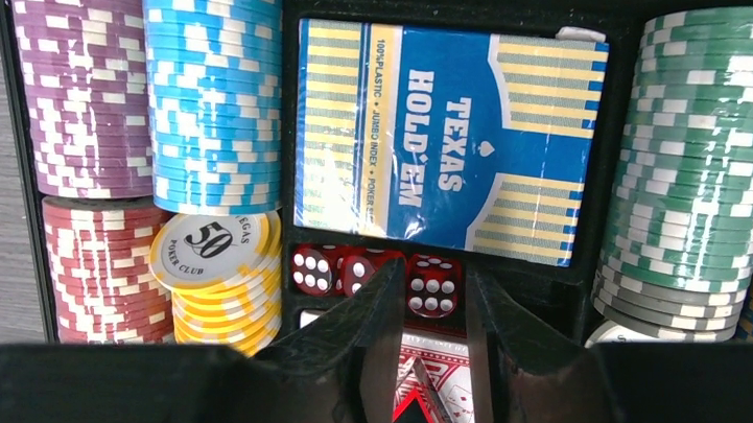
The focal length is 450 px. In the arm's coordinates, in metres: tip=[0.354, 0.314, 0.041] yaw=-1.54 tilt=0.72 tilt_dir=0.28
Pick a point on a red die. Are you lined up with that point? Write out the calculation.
Red die: pixel (433, 273)
Where the gripper would land if lowered straight down: (431, 273)
Gap right in the image ≈ 0.001 m
Gap up in the image ≈ 0.001 m
Image right, in the arm's axes = (cos(yaw), sin(yaw)) = (cos(-1.54), sin(-1.54)) = (0.031, -1.000)
Image up, in the arm's axes = (-sin(yaw), cos(yaw)) = (1.000, 0.031)
Move = gap right · image right + gap up · image up = 0.001 · (0.031, -1.000) + 0.001 · (1.000, 0.031) = (0.001, -0.001) m
Target = tip + move = (0.354, 0.314) + (0.001, -0.001) = (0.355, 0.313) m
Distance to move = √(0.001² + (-0.001)²) = 0.001 m
Lined up (within 0.02 m)? 0.001 < 0.02, so yes
